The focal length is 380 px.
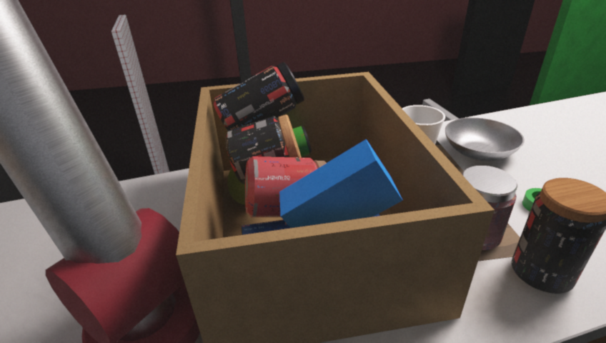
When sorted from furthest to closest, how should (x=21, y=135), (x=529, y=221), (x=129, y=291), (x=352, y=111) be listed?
(x=352, y=111) > (x=529, y=221) > (x=129, y=291) > (x=21, y=135)

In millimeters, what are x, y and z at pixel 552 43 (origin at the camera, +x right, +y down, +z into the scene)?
(1015, -518, 1556)

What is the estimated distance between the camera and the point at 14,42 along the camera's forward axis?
306mm

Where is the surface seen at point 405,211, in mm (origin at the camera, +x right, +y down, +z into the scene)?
(151, 58, 562)

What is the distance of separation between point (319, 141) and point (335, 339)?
39.3cm

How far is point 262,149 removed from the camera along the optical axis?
53.1 centimetres

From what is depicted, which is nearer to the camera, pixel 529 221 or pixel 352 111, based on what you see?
pixel 529 221

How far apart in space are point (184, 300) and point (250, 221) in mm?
187

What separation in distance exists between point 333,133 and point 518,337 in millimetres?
443

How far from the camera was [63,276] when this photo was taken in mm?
349

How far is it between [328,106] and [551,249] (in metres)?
0.414

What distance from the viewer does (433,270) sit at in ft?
1.330

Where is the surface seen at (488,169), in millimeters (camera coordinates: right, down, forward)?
(263, -3, 543)

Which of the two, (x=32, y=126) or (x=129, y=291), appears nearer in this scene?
(x=32, y=126)

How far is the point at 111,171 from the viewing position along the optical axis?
0.379 m

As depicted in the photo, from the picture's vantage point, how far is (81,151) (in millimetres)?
345

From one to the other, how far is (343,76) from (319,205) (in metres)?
0.357

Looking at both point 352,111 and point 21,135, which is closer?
point 21,135

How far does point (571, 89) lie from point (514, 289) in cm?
159.1

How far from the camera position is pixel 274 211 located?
45.3cm

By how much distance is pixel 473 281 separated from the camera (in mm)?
510

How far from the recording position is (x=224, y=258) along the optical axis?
0.346m

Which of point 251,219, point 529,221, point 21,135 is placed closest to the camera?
point 21,135
